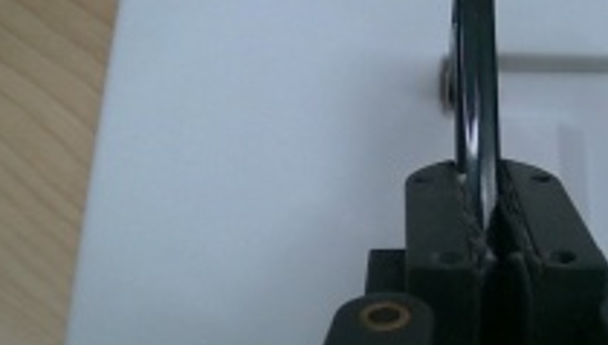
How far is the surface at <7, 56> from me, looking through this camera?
It's 21 cm away.
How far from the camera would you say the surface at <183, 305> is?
Around 15 cm.
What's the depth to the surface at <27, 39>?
I'd say 21 cm.
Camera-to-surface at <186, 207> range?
Estimated at 15 cm.
